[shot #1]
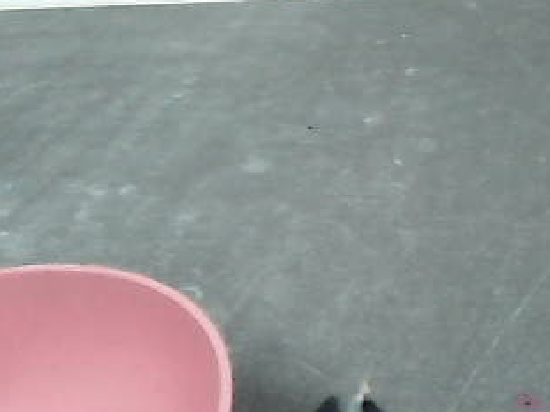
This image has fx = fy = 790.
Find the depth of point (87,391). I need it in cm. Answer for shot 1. About 25.5 centimeters.
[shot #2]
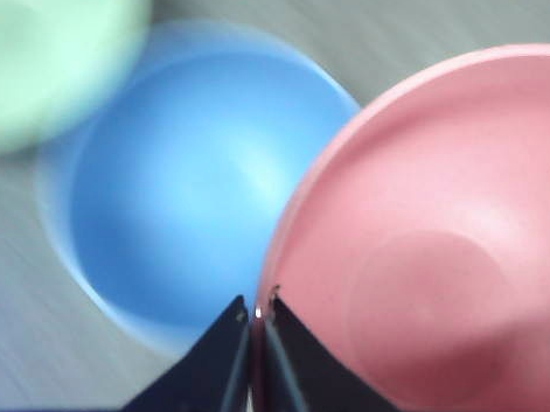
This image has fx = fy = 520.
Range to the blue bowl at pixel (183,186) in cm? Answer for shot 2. Depth: 28.3 centimeters.
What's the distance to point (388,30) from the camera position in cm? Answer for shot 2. Approximately 35.0 centimeters.
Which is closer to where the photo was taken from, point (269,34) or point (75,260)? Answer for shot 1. Point (75,260), I think.
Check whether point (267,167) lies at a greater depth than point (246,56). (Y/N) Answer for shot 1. N
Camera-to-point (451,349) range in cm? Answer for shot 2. Approximately 17.0 centimeters.
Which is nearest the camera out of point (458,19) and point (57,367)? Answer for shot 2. Pretty sure it's point (57,367).
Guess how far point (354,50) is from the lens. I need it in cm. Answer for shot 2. It's roughly 34.0 centimeters from the lens.
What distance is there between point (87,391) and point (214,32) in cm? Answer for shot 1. Around 49.9 centimeters, point to point.
